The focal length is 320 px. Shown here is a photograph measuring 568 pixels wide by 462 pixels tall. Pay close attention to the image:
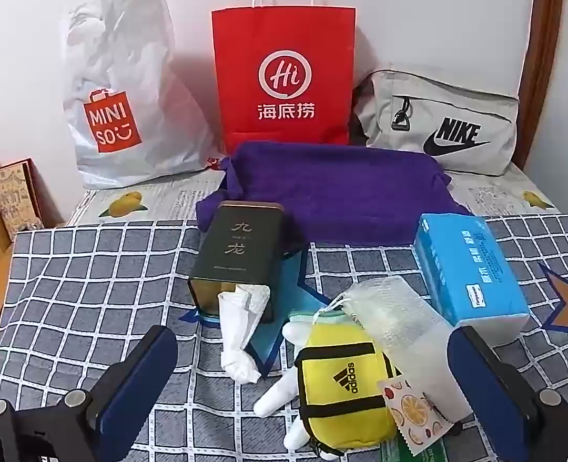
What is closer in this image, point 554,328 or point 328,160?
point 554,328

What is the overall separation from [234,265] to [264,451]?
0.167 m

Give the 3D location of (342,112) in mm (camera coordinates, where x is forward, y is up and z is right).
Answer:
(530, 206, 99)

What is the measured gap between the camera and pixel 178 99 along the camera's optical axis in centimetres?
46.6

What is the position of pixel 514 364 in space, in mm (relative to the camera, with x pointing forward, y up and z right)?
(251, -140, 236)

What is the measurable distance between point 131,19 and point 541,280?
2.205 ft

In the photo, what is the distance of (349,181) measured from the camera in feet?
1.669

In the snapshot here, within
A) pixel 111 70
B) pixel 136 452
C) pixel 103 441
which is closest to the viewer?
pixel 103 441

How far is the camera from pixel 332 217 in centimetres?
38.7

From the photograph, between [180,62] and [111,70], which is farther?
[180,62]

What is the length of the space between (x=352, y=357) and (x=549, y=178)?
2.457ft

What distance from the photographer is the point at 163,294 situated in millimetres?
339

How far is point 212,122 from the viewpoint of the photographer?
1.967 ft

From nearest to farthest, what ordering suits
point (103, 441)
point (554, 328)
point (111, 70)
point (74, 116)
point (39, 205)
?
point (103, 441), point (554, 328), point (111, 70), point (74, 116), point (39, 205)

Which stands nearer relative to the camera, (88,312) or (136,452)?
(136,452)

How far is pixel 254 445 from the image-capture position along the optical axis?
0.725 ft

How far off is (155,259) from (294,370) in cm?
22.6

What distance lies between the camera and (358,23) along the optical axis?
1.766 feet

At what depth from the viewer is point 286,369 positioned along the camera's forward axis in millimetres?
275

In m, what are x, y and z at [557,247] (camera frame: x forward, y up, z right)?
(0.374, -0.024, 0.427)

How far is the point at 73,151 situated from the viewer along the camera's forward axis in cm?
65.4

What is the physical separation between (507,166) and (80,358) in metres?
0.783

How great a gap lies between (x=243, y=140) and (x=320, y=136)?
137 millimetres
